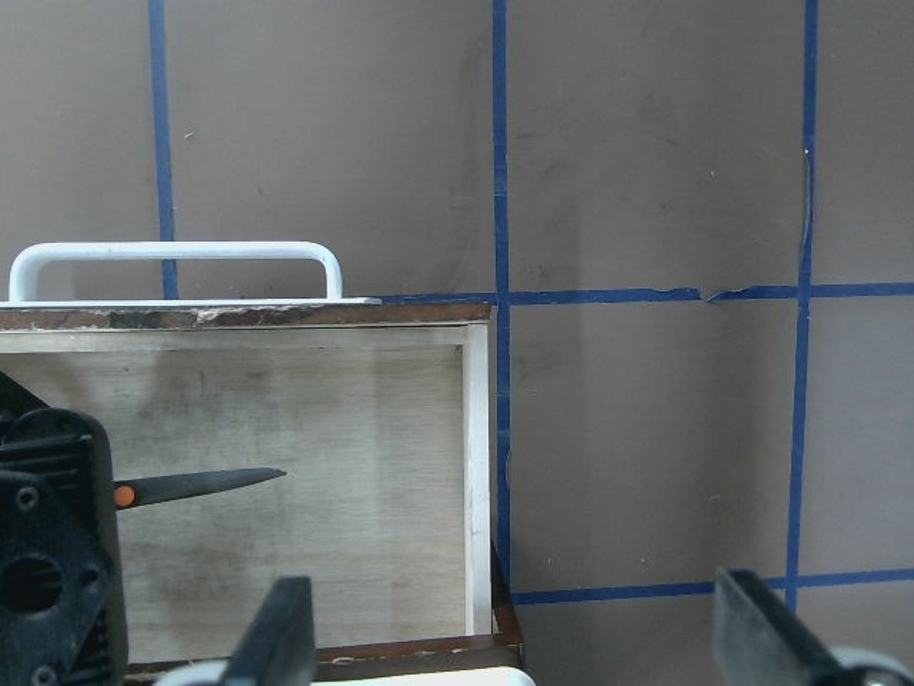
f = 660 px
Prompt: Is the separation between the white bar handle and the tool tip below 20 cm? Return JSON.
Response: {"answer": false}

